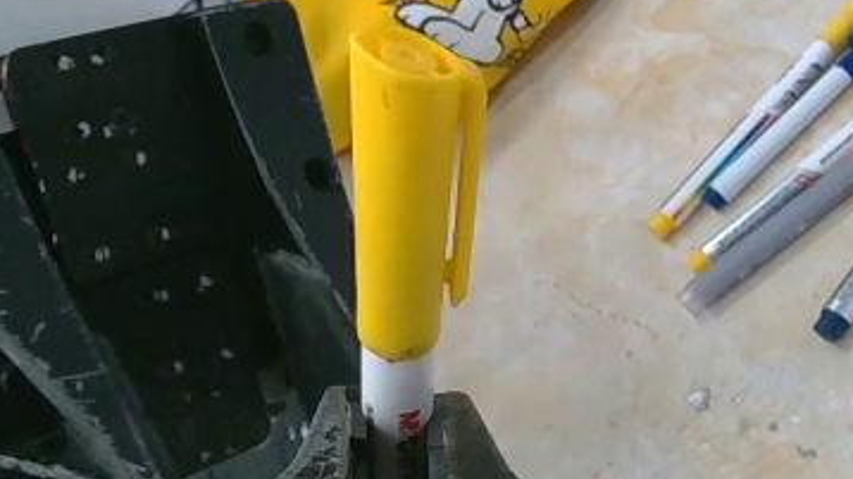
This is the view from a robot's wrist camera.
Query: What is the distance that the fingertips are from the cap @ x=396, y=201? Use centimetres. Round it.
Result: 5 cm
